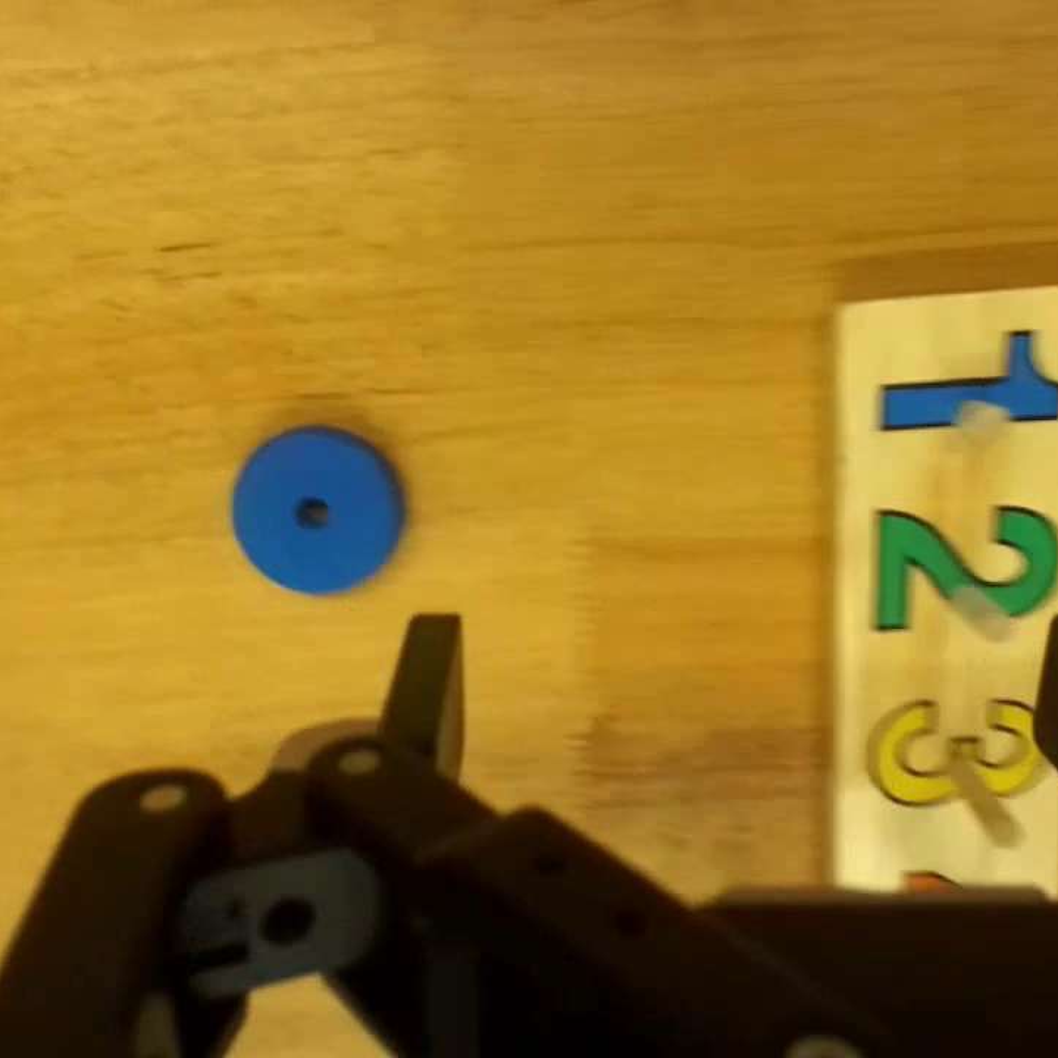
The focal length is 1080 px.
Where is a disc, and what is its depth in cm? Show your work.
Location: (315, 551)
Opposite edges: (231, 510), (406, 510)
Span in the image = 406 - 231 = 175 px
True span ≈ 3.9 cm
Depth = focal length · true span / span in the image = 1080 · 3.9 / 175 = 24.1 cm
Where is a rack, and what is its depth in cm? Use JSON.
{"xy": [966, 476], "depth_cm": 24.3}
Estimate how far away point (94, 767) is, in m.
0.267
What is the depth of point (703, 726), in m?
0.262
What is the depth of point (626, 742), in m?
0.263
